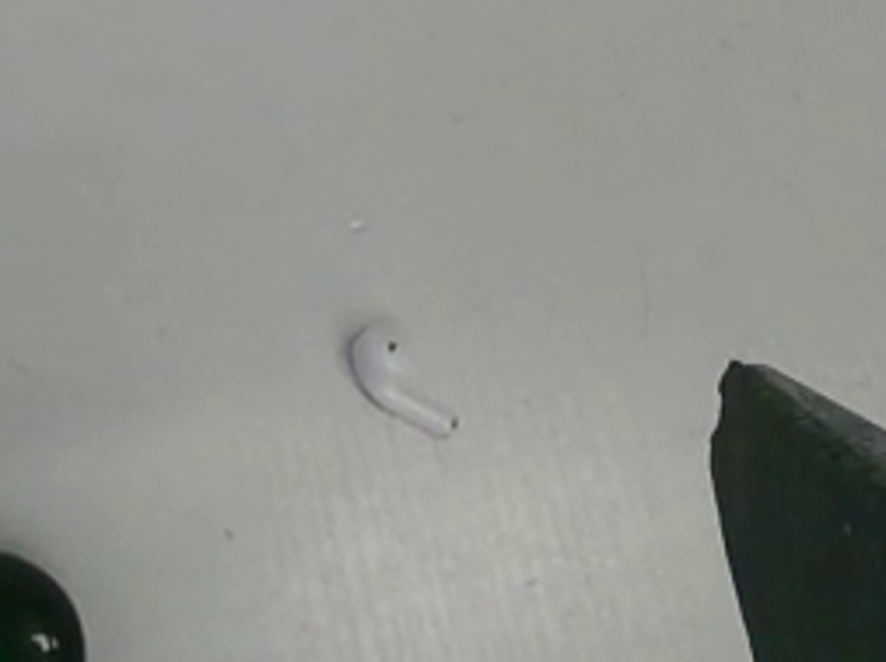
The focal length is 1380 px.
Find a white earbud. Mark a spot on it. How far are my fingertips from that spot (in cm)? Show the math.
Where the fingertips would meet: pixel (307, 394), depth ≈ 14.9 cm
White earbud: pixel (379, 362), depth ≈ 34.0 cm
Forward = object depth − fingertip depth = 34.0 − 14.9 = 19.1 cm
Right of the fingertips ≈ 1.8 cm
Down from the fingertips ≈ 1.5 cm
Straight-line distance = √(forward² + right² + down²) = √(19.1² + 1.8² + 1.5²) = 19.2 cm
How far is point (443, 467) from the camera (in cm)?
34.2
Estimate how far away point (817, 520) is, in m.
0.12
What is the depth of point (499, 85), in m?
0.37
